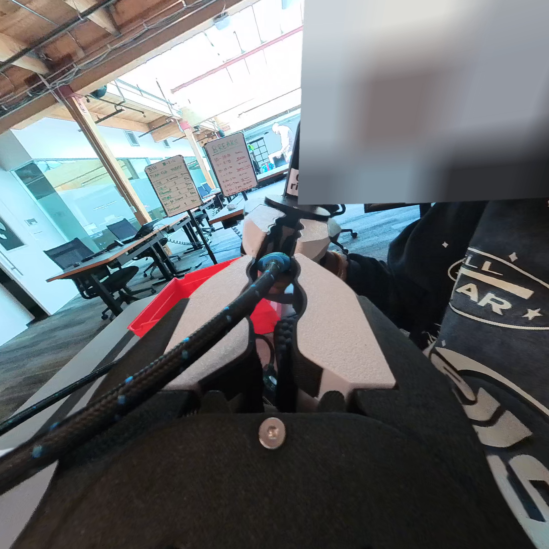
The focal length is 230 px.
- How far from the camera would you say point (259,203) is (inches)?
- 9.1 inches.
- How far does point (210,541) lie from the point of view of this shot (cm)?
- Estimated at 3.7 centimeters.
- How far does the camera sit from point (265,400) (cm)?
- About 32.7 centimeters.
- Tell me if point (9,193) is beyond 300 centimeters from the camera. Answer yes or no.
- Yes
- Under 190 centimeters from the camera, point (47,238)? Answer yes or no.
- No
